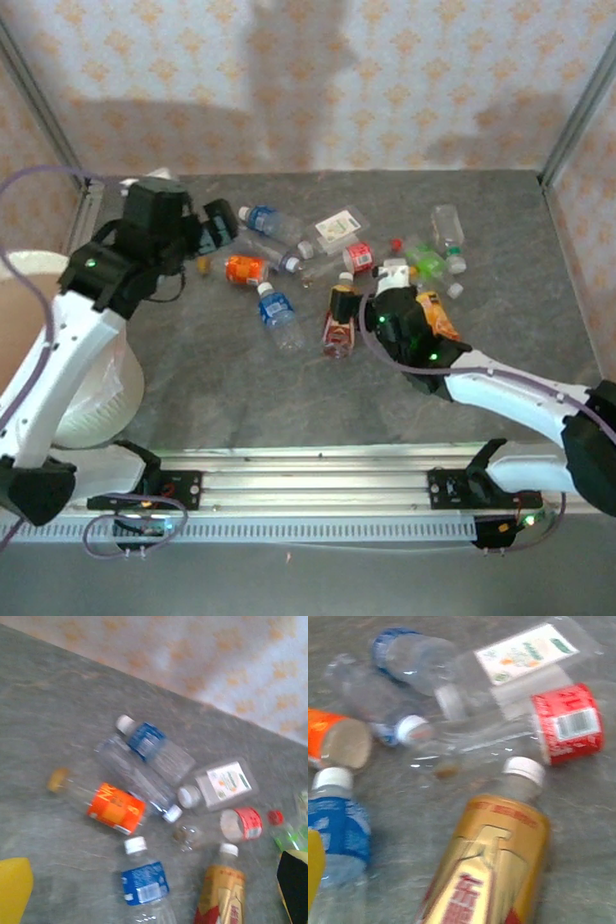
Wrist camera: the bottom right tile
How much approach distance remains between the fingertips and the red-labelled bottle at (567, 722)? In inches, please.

6 in

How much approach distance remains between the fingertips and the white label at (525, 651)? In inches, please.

10 in

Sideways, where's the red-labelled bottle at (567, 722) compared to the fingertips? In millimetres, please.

right: 65 mm

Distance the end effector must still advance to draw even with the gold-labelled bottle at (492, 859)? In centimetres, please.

7 cm

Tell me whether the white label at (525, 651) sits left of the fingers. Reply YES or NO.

NO

